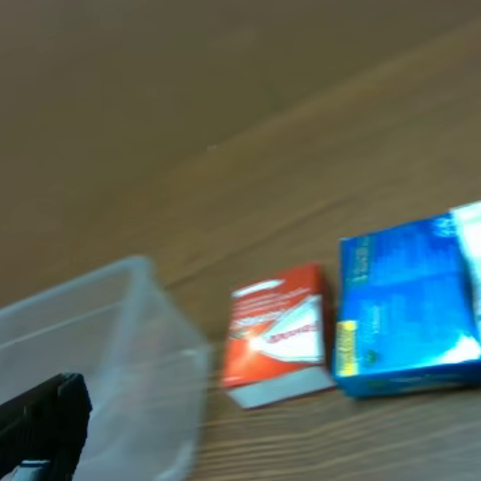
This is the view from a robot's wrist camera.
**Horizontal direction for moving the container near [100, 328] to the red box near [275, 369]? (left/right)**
right

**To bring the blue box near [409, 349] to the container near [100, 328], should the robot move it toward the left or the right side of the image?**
left

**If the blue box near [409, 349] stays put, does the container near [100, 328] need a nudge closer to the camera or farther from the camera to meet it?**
closer

